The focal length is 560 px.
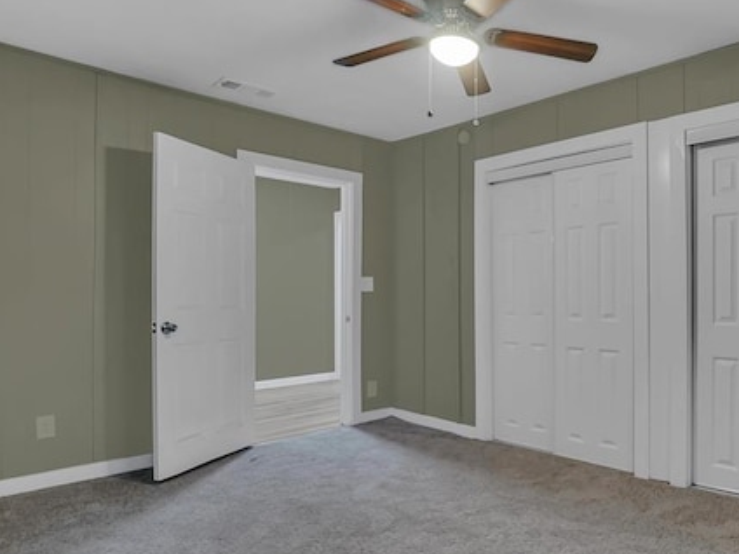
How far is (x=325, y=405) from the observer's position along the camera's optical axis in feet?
18.7

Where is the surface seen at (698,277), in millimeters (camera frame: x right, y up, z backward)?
(1930, -5, -3069)

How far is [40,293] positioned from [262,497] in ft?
5.76

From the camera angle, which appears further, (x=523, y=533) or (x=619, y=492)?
(x=619, y=492)

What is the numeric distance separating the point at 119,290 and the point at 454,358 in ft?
8.09

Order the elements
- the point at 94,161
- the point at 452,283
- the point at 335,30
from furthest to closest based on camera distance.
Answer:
the point at 452,283 > the point at 94,161 > the point at 335,30

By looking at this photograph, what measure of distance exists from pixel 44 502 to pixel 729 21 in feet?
14.5

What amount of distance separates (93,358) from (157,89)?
1.80 metres

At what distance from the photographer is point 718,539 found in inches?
94.3

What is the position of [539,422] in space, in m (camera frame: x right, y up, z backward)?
(1.24, -1.06, -3.94)

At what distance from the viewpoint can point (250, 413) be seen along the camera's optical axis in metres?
4.32

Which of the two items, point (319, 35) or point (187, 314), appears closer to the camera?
point (319, 35)

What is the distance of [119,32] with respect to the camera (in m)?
3.19

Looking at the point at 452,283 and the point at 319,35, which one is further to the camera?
the point at 452,283

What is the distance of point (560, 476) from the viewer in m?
3.35

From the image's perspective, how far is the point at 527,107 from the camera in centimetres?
402

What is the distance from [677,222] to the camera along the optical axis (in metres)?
3.10

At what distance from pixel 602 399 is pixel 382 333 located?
7.01 ft

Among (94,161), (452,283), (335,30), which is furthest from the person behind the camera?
(452,283)

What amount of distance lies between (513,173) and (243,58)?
6.56 ft

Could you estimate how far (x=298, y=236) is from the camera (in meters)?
7.18

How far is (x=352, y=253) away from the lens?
4.95 meters

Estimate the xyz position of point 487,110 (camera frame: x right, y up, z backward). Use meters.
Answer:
(0.91, 1.27, -4.20)
